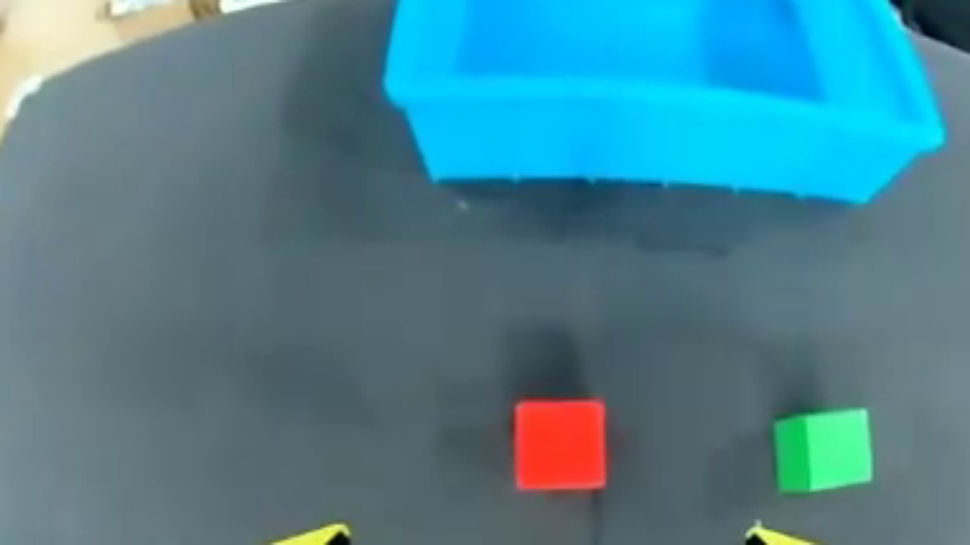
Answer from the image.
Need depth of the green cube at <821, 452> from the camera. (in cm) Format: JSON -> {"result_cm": 18.3}
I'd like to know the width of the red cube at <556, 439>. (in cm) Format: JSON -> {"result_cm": 3.1}
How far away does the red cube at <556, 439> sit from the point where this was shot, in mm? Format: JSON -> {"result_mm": 182}
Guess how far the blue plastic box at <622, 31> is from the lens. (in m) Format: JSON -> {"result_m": 0.259}
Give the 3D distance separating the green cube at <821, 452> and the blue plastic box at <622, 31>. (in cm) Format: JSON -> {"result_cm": 23.4}
